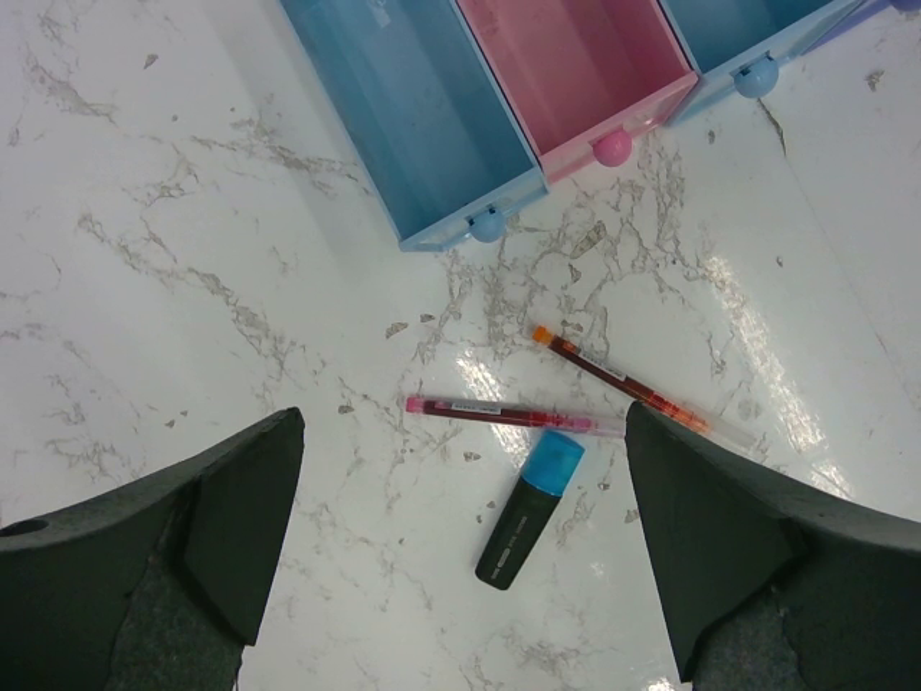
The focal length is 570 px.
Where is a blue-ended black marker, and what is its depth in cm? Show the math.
Position in the image: (554, 459)
Endpoints: (489, 583), (566, 436)
Apparent span = √((566 - 489)² + (583 - 436)²) = 166 px
Actual span ≈ 10.5 cm
Depth = focal length × actual span / apparent span = 570 × 10.5 / 166 = 36.1 cm
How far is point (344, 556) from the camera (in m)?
0.375
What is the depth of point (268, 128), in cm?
34.5
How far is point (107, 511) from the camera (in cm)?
8.1
